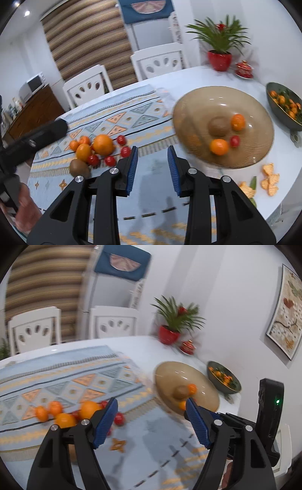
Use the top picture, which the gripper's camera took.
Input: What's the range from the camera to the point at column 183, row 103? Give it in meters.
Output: 0.32 metres
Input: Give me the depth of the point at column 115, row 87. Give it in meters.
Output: 1.86 metres
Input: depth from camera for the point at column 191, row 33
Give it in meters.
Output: 0.58 metres
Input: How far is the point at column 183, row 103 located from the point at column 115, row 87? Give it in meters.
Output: 1.77 metres
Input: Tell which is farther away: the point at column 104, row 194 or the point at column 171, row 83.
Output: the point at column 171, row 83
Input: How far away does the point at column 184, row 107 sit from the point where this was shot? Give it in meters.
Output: 0.32 metres
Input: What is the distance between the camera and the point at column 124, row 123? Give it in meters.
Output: 0.38 metres
